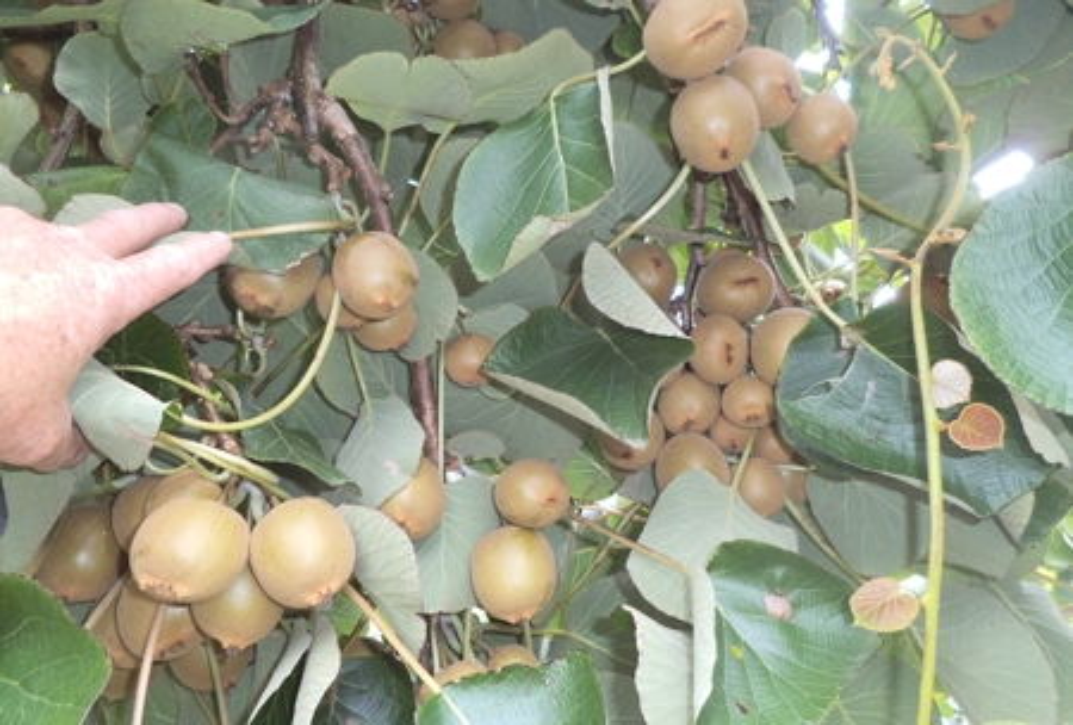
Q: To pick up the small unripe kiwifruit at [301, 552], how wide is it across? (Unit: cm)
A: 4.2
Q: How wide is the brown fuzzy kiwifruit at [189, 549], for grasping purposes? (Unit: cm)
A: 4.7
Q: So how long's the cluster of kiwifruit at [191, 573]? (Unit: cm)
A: 12.2
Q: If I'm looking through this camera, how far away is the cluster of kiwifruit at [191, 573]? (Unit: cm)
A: 60.6
